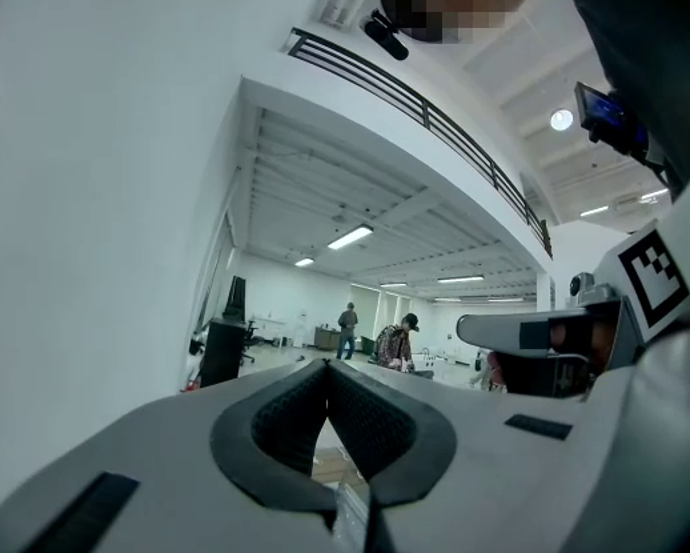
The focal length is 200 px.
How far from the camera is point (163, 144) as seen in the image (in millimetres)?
449

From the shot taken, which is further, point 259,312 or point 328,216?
point 259,312

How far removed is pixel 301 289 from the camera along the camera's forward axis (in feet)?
19.421

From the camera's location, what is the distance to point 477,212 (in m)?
1.873

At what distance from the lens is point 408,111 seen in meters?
1.696

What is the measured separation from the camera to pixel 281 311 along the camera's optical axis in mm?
5602

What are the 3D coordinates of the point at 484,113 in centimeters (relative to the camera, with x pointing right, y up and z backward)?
(287.0, 314.3, -291.4)

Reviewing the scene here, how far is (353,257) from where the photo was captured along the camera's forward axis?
4.915 meters

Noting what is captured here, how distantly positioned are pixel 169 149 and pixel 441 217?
2.890 m

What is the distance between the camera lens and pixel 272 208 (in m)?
3.024

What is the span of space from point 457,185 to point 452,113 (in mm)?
2194

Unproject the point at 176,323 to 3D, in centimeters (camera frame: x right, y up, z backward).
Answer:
(-120.4, -35.9, -115.3)

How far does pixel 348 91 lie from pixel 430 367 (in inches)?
224.65

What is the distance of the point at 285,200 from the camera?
107.53 inches

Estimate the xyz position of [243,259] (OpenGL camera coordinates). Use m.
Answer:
(-2.871, 0.473, -5.220)

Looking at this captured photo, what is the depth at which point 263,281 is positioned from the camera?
17.794 feet

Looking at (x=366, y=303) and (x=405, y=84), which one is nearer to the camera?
(x=405, y=84)

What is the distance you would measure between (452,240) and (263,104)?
10.588 ft

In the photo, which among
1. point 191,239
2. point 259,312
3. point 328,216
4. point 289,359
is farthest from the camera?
point 259,312

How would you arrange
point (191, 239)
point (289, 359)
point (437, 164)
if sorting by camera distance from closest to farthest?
point (191, 239), point (437, 164), point (289, 359)

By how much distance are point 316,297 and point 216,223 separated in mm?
4620

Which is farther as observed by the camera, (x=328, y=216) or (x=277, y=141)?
(x=328, y=216)

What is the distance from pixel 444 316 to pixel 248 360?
6318 mm
